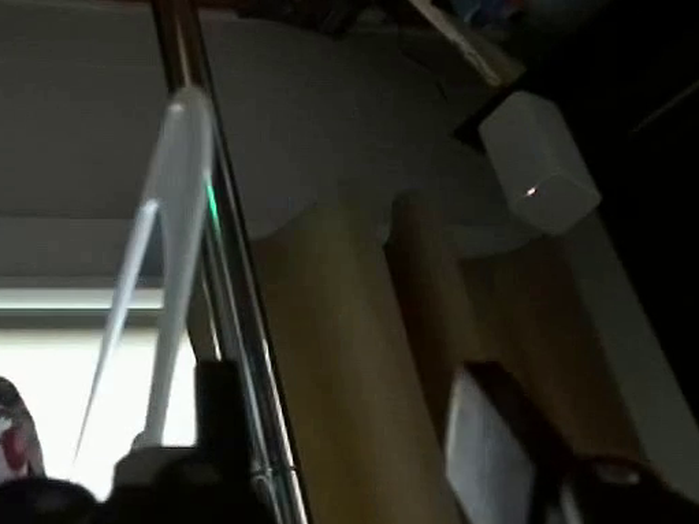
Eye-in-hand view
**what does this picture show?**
it's a dim, tilted indoor view with a shiny metal pole, a pale forked object, a bright window, some wavy tan material and a white boxy thing near the top right.

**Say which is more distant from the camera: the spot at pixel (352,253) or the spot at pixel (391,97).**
the spot at pixel (391,97)

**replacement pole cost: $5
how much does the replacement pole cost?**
the replacement pole costs $5.

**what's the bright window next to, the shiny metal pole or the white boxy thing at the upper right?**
the shiny metal pole

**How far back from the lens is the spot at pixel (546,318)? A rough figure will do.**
1.7 m

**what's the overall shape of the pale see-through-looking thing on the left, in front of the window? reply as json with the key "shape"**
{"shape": "upside-down v"}

